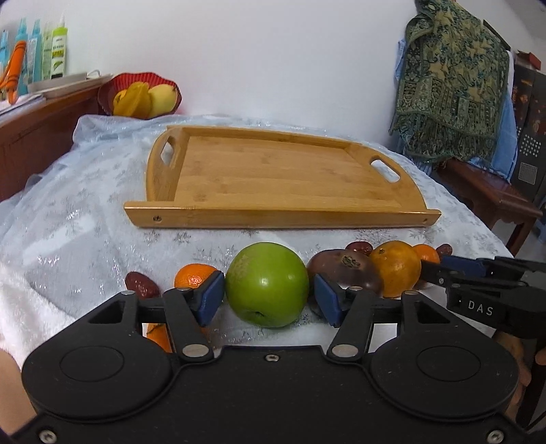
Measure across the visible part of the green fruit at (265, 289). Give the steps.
True span: about 5.0 cm
Endpoints: (262, 326), (271, 242)
Apparent span = sqrt((271 - 262)^2 + (326 - 242)^2) = 84 px
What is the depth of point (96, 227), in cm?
21.2
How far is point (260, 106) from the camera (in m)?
0.73
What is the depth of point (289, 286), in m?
0.14
